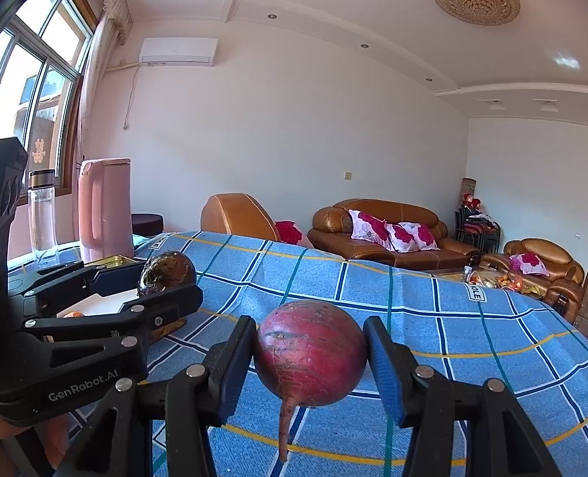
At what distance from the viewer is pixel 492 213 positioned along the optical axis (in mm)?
3207

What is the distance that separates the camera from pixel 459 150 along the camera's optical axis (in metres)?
3.552

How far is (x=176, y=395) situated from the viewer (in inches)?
2.32

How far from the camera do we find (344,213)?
8.696 ft

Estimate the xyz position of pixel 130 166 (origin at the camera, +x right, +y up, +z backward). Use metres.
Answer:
(-0.353, 0.160, -0.448)

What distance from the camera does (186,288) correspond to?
0.137 metres

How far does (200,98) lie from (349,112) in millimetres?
1714

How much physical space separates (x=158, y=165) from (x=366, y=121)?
95.64 inches

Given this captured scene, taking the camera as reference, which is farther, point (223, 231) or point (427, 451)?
point (223, 231)

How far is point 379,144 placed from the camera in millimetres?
2988

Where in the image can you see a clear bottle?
[42, 215]

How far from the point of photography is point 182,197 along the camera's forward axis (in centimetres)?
235.6

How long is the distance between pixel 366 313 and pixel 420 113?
384.5 centimetres

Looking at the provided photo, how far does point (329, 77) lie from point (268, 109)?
0.875m

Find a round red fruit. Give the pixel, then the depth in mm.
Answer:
[311,356], 87 mm

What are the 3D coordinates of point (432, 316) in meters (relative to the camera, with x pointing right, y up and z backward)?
(0.200, -0.110, -0.315)

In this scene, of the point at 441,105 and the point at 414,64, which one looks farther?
the point at 441,105

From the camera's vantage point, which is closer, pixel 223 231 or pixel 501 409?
pixel 501 409

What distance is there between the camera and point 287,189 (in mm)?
2727

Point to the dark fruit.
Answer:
[167, 268]
